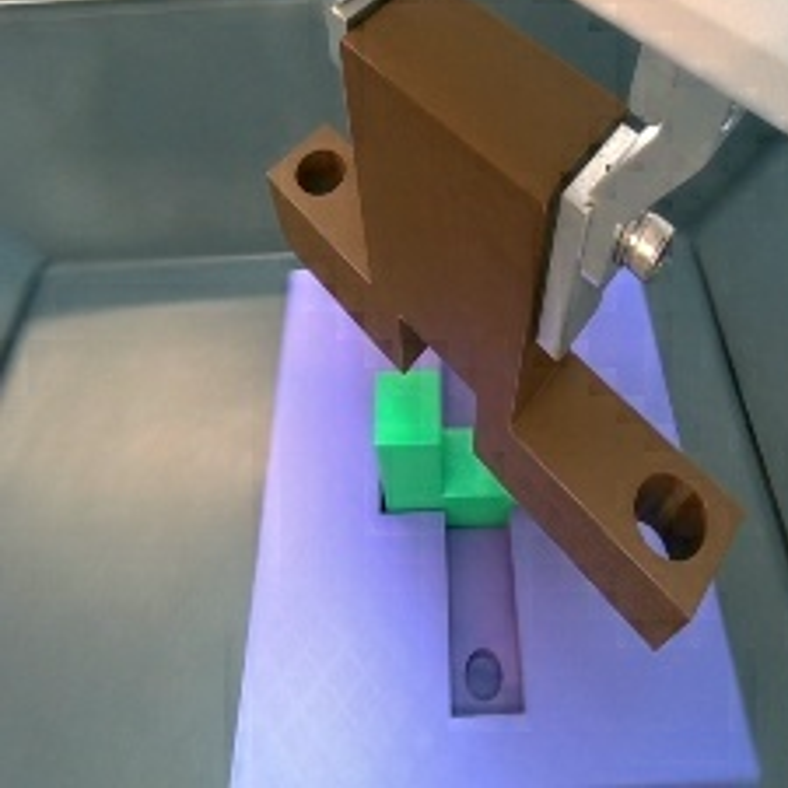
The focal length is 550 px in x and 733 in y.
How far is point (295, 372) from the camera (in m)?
0.33
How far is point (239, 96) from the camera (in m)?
0.37
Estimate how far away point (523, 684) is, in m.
0.25
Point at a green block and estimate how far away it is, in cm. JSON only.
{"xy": [408, 408], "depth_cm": 25.4}
